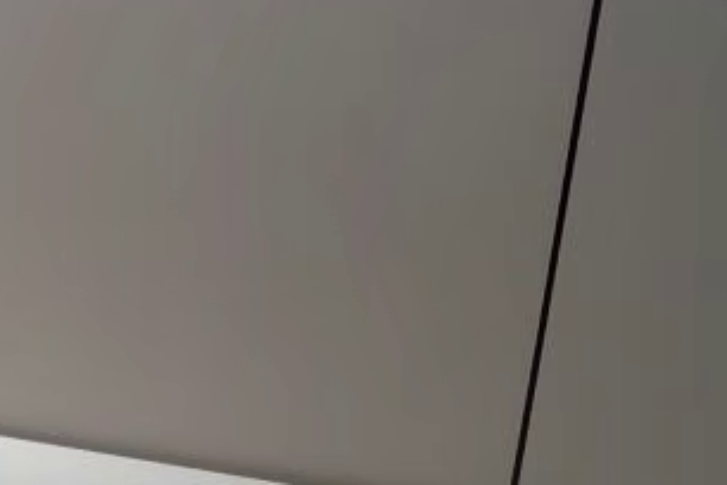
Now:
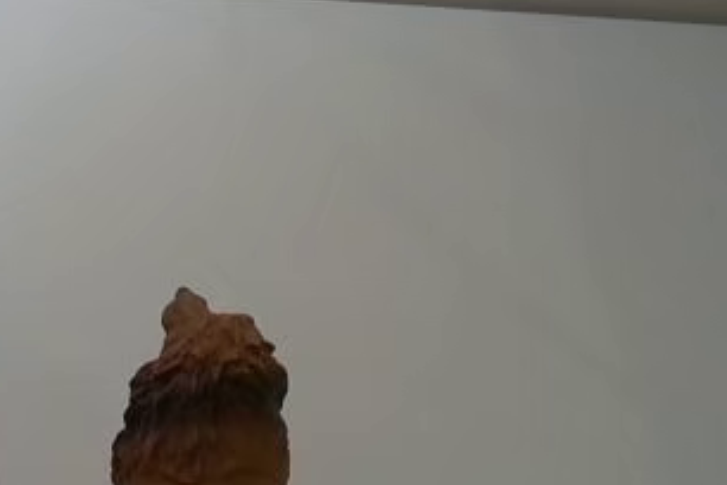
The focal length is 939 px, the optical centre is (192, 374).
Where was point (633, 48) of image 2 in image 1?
out of view
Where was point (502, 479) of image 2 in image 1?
out of view
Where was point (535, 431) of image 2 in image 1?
out of view
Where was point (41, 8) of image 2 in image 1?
out of view
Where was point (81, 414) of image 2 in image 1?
out of view
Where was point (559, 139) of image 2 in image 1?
out of view
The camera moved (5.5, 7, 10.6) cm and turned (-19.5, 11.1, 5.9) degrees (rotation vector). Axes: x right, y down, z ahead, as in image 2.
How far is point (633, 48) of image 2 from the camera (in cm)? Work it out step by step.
Match in image 1: out of view, so can't triangulate
Depth ~ 43.9 cm
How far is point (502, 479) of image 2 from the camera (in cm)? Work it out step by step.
Match in image 1: out of view, so can't triangulate
Depth ~ 24.3 cm
